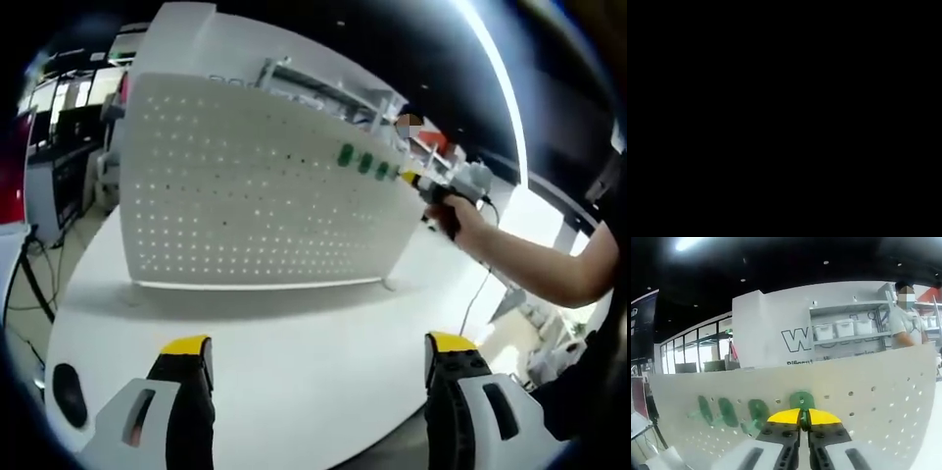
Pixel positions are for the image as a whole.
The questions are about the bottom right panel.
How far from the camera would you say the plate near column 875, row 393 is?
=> 4.4 in
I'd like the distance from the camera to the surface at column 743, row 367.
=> 107.6 in
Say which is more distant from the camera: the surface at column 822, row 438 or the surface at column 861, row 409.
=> the surface at column 861, row 409
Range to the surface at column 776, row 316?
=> 108.3 in
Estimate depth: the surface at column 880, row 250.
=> 52.4 in
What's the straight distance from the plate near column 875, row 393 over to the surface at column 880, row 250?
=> 107.5 in
